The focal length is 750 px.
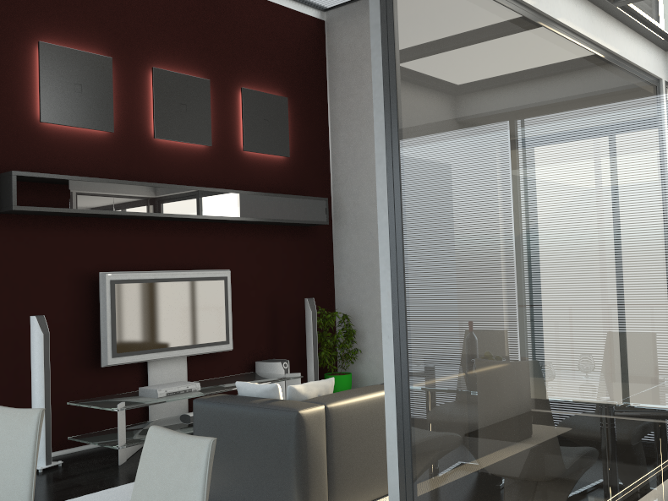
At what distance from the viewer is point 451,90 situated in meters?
2.56

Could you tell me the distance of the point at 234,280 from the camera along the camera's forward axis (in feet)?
25.6

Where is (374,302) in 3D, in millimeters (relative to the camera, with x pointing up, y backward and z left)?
(-590, -8576, -462)

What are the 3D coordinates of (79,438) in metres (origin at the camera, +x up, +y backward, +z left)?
(-1.54, -6.25, 2.08)

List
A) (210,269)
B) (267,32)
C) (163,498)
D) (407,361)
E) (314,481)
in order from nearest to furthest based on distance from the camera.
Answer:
1. (163,498)
2. (407,361)
3. (314,481)
4. (210,269)
5. (267,32)

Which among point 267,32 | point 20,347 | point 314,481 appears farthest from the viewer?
point 267,32

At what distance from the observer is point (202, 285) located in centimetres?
726

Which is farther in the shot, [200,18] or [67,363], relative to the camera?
[200,18]

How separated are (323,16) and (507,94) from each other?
7091 millimetres

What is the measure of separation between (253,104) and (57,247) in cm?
270

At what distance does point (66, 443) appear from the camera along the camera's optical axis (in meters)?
6.36

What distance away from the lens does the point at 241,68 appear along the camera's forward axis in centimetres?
804

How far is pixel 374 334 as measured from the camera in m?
8.57

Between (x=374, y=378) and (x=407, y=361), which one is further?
(x=374, y=378)

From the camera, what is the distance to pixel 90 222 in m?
6.63

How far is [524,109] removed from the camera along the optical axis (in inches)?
93.7

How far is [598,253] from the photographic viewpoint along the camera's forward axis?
2.22 m

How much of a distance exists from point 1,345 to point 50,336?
40 centimetres

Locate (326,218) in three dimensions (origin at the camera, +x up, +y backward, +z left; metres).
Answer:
(0.36, -8.48, 0.08)

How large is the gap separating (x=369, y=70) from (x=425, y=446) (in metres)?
6.62

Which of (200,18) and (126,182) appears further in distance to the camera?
(200,18)

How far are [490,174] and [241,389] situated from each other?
2.74m

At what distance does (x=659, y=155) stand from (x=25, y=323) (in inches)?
211
